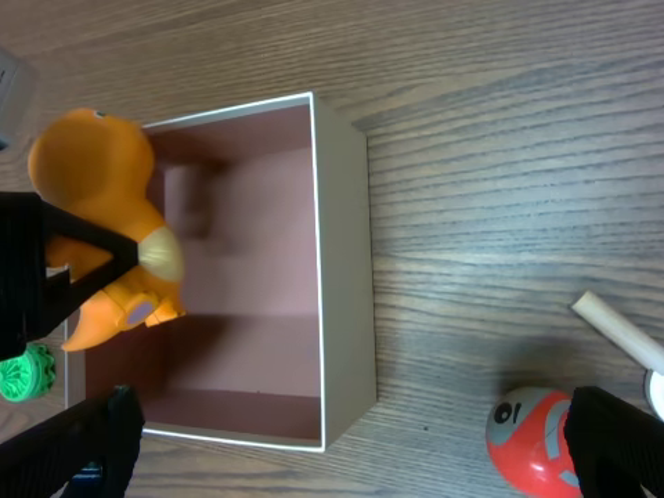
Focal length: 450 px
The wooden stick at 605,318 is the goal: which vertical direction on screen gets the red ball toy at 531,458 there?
Up.
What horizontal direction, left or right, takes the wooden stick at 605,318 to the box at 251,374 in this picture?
Left.
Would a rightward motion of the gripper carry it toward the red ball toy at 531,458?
Yes.
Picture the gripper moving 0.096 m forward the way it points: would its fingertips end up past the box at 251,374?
No.
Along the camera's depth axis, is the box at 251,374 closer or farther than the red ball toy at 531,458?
Farther.
